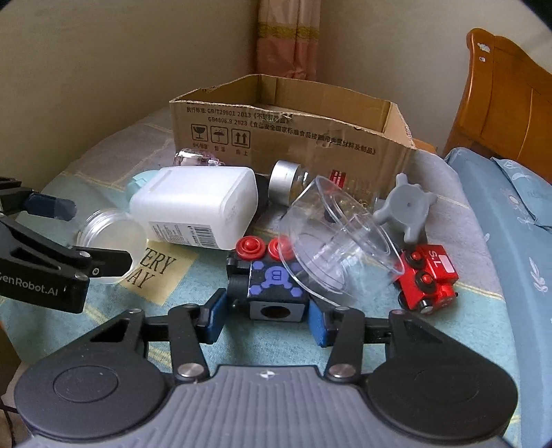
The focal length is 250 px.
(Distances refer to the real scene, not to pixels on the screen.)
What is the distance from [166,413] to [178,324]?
0.148 feet

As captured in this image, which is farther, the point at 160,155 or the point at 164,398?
the point at 160,155

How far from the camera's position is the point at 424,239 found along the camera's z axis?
0.596 feet

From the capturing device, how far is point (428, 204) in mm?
156

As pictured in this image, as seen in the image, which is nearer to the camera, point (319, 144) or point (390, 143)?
point (390, 143)

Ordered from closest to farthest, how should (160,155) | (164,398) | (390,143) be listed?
(164,398)
(390,143)
(160,155)

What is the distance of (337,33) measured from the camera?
891 millimetres

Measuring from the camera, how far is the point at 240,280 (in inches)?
5.44

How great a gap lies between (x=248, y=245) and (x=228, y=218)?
0.029 m

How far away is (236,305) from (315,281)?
1.80 inches

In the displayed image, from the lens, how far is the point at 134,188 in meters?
0.221

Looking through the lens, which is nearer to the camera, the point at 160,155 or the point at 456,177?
the point at 160,155

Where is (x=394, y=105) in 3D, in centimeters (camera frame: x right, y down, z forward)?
(20.9, -21.3, 34.2)

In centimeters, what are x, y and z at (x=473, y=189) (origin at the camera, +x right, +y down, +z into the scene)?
(69.5, -15.7, 64.3)

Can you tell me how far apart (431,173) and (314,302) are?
1.115 feet

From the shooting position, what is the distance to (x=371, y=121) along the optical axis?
0.395m

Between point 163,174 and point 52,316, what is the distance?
0.479 ft

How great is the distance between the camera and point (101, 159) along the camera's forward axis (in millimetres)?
298

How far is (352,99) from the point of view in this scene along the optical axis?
38.3cm

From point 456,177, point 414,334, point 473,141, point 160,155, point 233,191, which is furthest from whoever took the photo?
point 473,141

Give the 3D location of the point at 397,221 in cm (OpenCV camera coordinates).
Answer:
(9.1, -1.0, 16.2)

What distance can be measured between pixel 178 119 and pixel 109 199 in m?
0.114

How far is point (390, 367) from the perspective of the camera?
5.4cm
